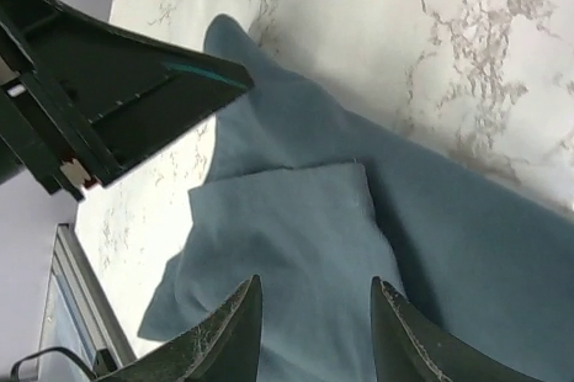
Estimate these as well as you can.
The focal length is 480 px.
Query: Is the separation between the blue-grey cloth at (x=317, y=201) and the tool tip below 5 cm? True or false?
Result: False
